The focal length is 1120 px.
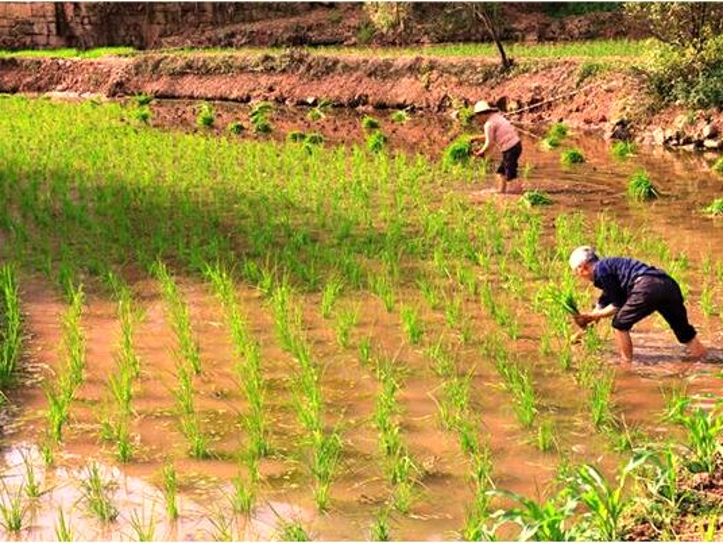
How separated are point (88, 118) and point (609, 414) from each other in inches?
526

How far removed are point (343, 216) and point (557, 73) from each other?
9300mm

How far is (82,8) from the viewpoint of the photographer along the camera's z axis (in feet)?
87.8

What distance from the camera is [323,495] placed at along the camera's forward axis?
12.4 ft

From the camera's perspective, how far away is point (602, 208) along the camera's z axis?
9.06 m

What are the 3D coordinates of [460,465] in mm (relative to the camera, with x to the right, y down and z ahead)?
(361, 706, 4101)

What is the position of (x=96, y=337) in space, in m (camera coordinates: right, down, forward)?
(-1.38, 0.34, 5.85)

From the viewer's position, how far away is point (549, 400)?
475cm

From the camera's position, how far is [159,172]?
429 inches

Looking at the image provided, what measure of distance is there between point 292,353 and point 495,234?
8.97 ft

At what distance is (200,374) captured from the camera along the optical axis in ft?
17.2

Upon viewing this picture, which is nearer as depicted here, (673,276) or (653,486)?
(653,486)

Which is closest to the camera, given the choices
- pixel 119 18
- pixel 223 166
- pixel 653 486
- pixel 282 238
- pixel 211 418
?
pixel 653 486

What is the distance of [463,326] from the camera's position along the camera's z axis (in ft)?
18.9

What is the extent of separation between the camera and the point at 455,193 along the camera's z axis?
31.7 ft

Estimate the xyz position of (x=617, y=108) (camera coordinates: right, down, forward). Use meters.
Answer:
(3.38, -2.15, 14.90)

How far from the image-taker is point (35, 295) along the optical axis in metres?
6.65

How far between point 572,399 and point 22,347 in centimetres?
278

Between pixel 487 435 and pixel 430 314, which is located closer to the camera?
pixel 487 435

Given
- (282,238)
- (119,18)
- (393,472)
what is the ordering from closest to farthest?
1. (393,472)
2. (282,238)
3. (119,18)

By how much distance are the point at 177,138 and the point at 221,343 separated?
8456 millimetres

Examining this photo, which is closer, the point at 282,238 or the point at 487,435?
the point at 487,435

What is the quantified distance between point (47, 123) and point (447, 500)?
1262 centimetres
